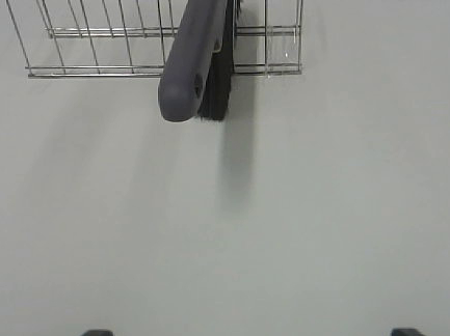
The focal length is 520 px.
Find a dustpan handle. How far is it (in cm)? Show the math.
Location: (182, 83)
Opposite edges: (171, 51), (209, 65)
Apparent size = sqrt((209 - 171)^2 + (65 - 51)^2) = 40 px
Actual size: about 2.9 cm
Depth = focal length * actual size / apparent size = 520 * 2.9 / 40 = 37.7 cm
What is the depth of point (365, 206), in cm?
44.7
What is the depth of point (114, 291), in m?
0.40
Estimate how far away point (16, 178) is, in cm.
47.0
